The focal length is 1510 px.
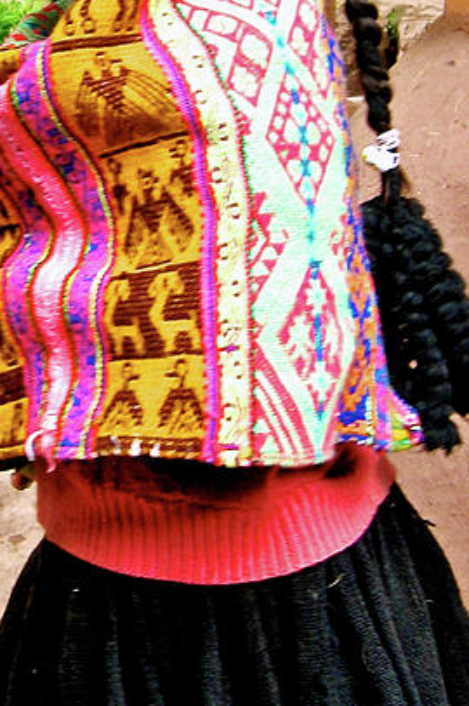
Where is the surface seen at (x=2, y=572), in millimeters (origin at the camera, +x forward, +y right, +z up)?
(2475, -381, -361)

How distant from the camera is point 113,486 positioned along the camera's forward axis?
47.9 inches

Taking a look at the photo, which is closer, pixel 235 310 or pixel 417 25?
pixel 235 310

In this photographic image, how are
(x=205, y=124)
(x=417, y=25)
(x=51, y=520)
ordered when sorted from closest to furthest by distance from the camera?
(x=205, y=124)
(x=51, y=520)
(x=417, y=25)

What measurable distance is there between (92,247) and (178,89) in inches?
5.6

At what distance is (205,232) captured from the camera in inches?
43.0

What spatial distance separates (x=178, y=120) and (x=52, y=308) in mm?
175

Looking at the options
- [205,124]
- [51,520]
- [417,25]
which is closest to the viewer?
[205,124]

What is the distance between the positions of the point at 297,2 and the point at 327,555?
1.46 ft

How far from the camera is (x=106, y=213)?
1140mm

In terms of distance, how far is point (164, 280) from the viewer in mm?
1107

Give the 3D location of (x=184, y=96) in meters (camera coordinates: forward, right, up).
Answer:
(1.08, -0.04, 0.18)

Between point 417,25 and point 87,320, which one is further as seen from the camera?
point 417,25

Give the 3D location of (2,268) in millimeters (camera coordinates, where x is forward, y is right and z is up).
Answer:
(1197, -184, 67)

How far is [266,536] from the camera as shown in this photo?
122 cm

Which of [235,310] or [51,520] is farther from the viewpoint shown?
[51,520]

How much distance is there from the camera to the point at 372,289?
1251 mm

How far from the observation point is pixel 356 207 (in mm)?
1247

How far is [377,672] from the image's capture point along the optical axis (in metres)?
1.25

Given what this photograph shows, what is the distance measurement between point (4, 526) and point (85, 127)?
5.27 ft

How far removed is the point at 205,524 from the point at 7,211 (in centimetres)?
30

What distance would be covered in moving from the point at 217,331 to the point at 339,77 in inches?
9.8

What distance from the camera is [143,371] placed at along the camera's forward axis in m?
1.12
